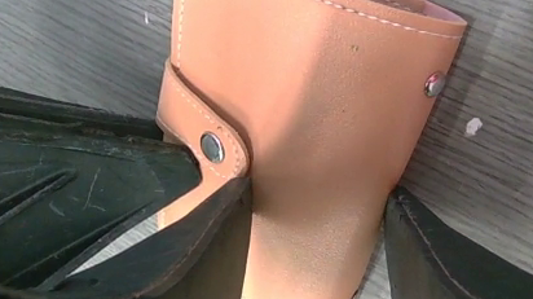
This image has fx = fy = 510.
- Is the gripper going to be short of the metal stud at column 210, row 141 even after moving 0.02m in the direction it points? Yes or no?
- No
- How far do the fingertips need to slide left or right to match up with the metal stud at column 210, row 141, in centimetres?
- Left: 3.0cm
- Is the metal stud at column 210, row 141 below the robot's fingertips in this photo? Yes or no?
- No
